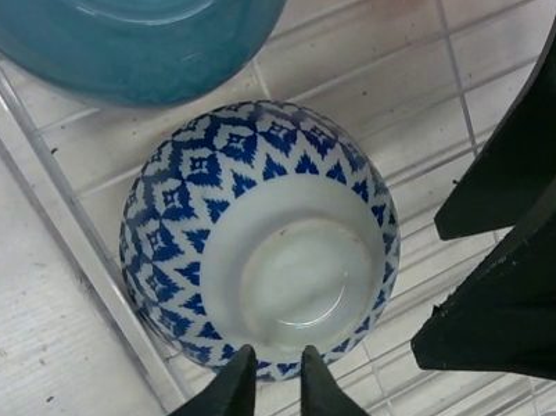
In which direction and by how much should the end effector translate sideways to align with the blue bowl at (114, 15) in cm? Digits only. Use signs: + is right. -4.4
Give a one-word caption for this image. Dishes
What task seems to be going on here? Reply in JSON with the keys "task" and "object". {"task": "possibly picking up or placing a bowl on a rack", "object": "blue and white patterned bowl"}
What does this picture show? An upside-down bowl with a blue and white pattern rests on a white wire rack, with a teal dish beside it and dark gripper parts at the edges of the view.
